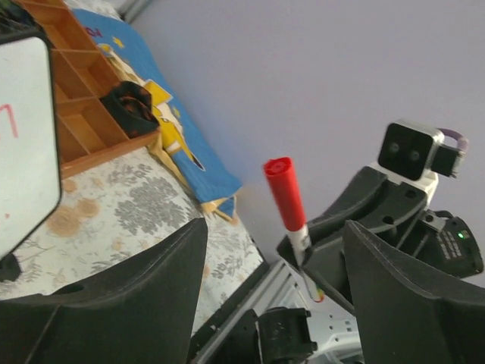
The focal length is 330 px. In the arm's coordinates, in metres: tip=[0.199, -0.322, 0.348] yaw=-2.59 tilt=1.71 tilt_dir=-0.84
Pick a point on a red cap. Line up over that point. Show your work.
Red cap: pixel (278, 167)
Going straight down, the gripper lands at: (276, 226)
Gap right in the picture ≈ -0.026 m
Gap up in the picture ≈ -0.002 m
Picture right, in the arm's axes = (cos(yaw), sin(yaw)) = (cos(-2.59), sin(-2.59)) = (-0.852, -0.524)
Picture up, in the arm's axes = (-sin(yaw), cos(yaw)) = (0.524, -0.852)
Move = gap right × picture right + gap up × picture up = -0.026 × (-0.852, -0.524) + (-0.002) × (0.524, -0.852) = (0.021, 0.015) m
New position = tip + move = (0.199, -0.322) + (0.021, 0.015) = (0.220, -0.307) m
Length of the move = √(0.021² + 0.015²) = 0.026 m
Lined up before the move (within 0.02 m)? 0.026 ≥ 0.02, so no
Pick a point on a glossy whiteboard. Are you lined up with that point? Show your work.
Glossy whiteboard: pixel (8, 159)
Going straight down, the gripper lands at: (276, 226)
Gap right in the picture ≈ -0.109 m
Gap up in the picture ≈ 0.136 m
Picture right, in the arm's axes = (cos(yaw), sin(yaw)) = (cos(-2.59), sin(-2.59)) = (-0.852, -0.524)
Picture up, in the arm's axes = (-sin(yaw), cos(yaw)) = (0.524, -0.852)
Move = gap right × picture right + gap up × picture up = -0.109 × (-0.852, -0.524) + 0.136 × (0.524, -0.852) = (0.164, -0.059) m
New position = tip + move = (0.199, -0.322) + (0.164, -0.059) = (0.363, -0.381) m
Length of the move = √(0.164² + (-0.059)²) = 0.174 m
Lined up (within 0.02 m)? 0.174 ≥ 0.02, so no
